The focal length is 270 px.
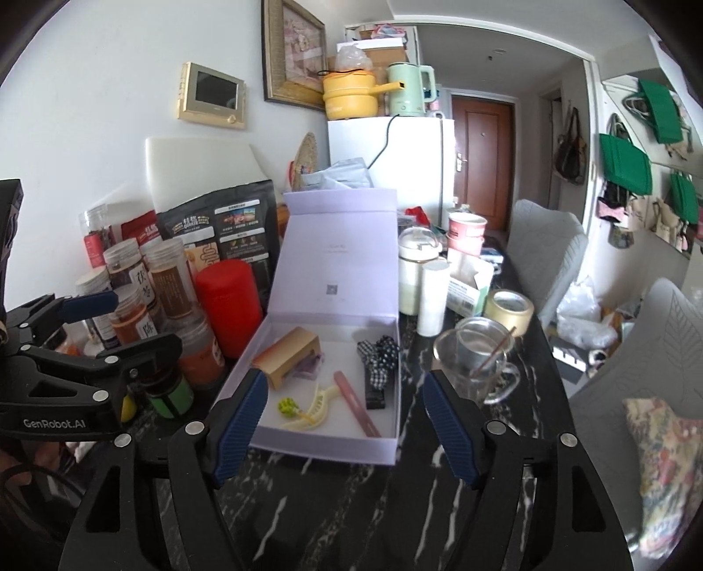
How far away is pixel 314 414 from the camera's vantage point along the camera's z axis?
1.066 ft

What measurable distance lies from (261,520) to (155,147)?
63.9 cm

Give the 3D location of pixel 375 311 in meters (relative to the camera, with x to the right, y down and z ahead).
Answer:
(0.049, 0.018, 0.432)

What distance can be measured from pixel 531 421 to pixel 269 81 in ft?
3.352

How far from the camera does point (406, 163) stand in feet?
3.049

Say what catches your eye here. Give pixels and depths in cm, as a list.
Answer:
- lavender box (334, 450): 26.9 cm

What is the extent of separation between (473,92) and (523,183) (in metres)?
1.376

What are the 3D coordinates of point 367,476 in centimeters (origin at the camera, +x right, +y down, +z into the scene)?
(2.4, 20.0, 25.9)

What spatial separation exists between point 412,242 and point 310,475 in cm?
39.3

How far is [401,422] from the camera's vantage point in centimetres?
32.2

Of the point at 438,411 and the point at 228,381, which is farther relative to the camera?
the point at 228,381

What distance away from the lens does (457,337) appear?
0.298 metres

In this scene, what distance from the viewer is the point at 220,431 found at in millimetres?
75

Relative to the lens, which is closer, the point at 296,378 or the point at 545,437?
the point at 545,437

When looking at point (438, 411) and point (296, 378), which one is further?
point (296, 378)

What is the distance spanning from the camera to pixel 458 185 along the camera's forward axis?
10.856 feet

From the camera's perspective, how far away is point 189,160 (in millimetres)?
465

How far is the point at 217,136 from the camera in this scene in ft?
1.761
